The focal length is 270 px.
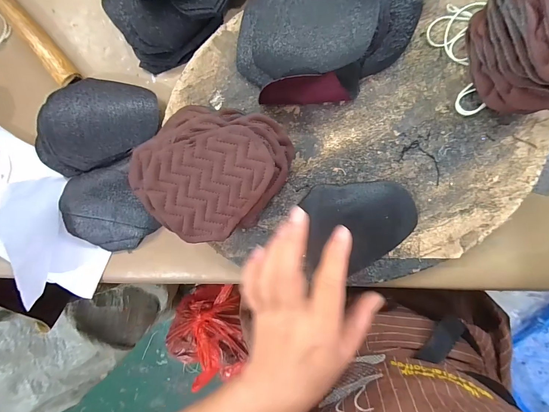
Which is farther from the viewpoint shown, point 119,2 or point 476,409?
point 119,2

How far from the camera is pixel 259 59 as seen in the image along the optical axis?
0.816ft

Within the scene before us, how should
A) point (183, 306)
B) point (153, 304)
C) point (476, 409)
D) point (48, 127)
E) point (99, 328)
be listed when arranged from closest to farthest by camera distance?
1. point (476, 409)
2. point (48, 127)
3. point (99, 328)
4. point (153, 304)
5. point (183, 306)

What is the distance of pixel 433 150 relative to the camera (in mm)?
252

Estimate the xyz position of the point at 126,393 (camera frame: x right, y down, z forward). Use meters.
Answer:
(-0.576, 0.730, 1.065)

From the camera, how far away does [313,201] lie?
0.875 ft

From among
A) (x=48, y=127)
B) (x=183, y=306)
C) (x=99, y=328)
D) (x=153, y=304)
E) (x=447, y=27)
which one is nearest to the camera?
(x=447, y=27)

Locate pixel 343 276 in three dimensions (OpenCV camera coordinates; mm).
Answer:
(50, 51, 200)

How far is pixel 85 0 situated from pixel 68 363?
768mm

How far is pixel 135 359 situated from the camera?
41.77 inches

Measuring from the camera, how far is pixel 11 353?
0.62 m

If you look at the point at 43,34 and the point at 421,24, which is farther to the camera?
the point at 43,34

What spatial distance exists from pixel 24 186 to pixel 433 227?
39.1 centimetres

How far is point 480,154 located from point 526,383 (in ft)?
3.58

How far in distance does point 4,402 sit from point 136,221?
0.75m

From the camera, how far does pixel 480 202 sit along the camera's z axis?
0.25 m

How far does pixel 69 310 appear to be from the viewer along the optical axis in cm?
65.1

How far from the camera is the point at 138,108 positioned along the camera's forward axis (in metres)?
0.28

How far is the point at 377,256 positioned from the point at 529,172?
14.8 centimetres

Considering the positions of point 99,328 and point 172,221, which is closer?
point 172,221

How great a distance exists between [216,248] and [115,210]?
11.7 cm

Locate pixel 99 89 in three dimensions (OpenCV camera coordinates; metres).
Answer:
(-0.182, -0.121, 0.282)

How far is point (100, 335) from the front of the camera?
70.6 centimetres
